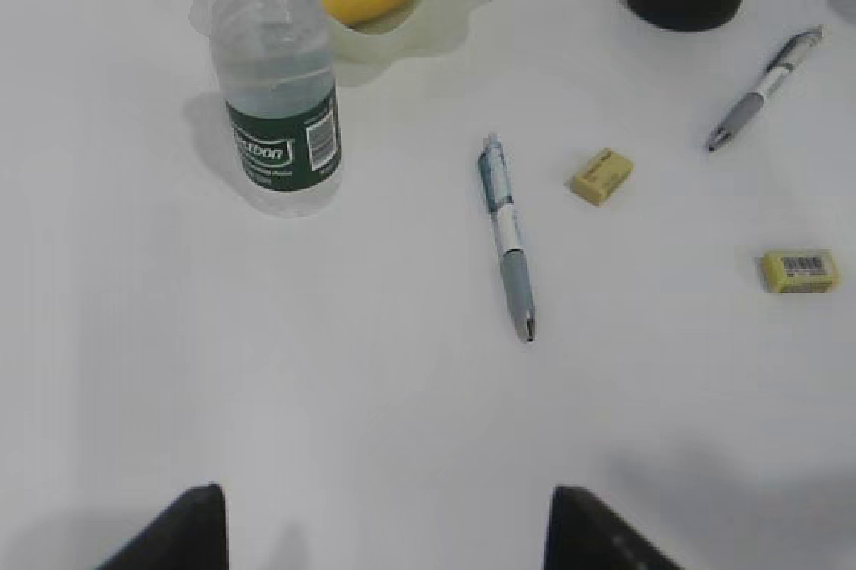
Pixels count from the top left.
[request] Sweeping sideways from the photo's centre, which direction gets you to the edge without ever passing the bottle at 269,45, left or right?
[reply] right
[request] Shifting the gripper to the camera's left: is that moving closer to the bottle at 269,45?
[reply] yes
